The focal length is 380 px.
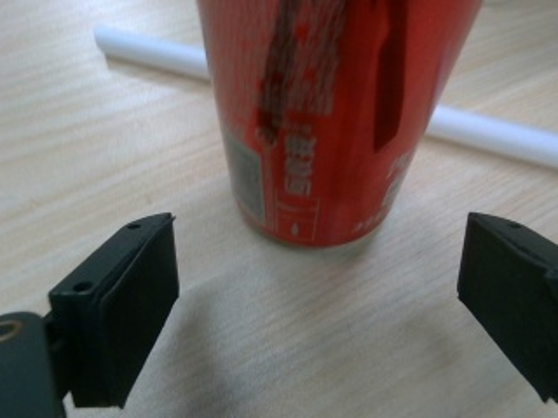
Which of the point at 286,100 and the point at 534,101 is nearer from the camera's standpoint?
the point at 286,100

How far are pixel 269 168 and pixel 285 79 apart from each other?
1.05 inches

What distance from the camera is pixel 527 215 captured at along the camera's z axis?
0.422 ft

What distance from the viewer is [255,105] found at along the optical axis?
0.077 m

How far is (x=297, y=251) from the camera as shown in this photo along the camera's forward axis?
0.123 metres

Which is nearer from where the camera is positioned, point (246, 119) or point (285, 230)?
point (246, 119)

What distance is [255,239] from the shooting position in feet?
0.411

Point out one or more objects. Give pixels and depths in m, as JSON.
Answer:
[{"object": "red soda can", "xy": [332, 112], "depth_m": 0.072}, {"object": "white straw", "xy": [523, 145], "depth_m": 0.139}]

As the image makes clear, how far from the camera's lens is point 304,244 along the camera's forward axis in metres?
0.117

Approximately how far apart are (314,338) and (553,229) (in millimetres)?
91

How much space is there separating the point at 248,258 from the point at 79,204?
0.207 feet

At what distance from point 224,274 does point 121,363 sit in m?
0.052

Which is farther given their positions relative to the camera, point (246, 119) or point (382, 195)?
point (382, 195)

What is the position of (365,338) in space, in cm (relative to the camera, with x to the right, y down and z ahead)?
(2.5, 3.7, 10.8)

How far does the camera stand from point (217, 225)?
0.420ft

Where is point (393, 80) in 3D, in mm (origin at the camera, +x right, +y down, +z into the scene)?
(21, -23, 68)

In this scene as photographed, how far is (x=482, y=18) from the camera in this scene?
7.49 inches

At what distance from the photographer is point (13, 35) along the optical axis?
18.5 cm
